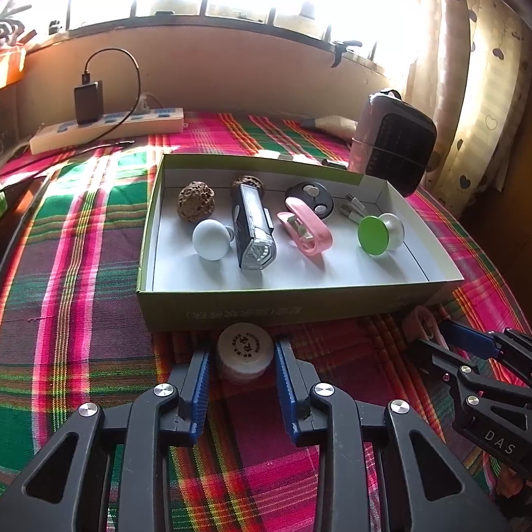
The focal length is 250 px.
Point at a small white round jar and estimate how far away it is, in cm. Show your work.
Position in the image: (243, 356)
Edge pixels: (242, 322), (248, 381)
Apparent size = √((248 - 242)² + (381 - 322)²) = 59 px
True size ≈ 2.8 cm
Distance from the camera = focal length · true size / apparent size = 250 · 2.8 / 59 = 11.9 cm
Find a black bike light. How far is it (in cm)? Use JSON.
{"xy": [252, 227], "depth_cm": 15.3}
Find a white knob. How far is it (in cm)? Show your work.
Position in the image: (210, 240)
Edge pixels: (202, 258), (220, 222)
Apparent size = √((220 - 202)² + (258 - 222)²) = 40 px
True size ≈ 2.5 cm
Distance from the camera = focal length · true size / apparent size = 250 · 2.5 / 40 = 15.6 cm
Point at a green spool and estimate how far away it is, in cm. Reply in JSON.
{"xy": [378, 235], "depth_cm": 18.5}
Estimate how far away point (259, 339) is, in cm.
11.6
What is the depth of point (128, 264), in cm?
15.5
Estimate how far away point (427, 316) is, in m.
0.14
